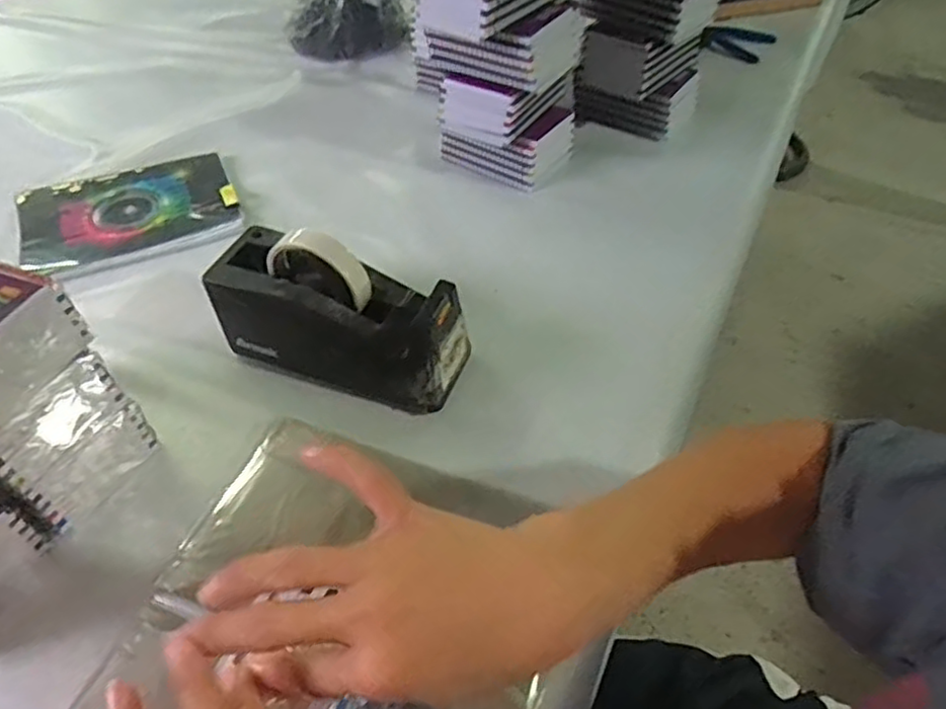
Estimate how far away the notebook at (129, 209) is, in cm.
72.7
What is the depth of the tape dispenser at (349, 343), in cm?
54.2
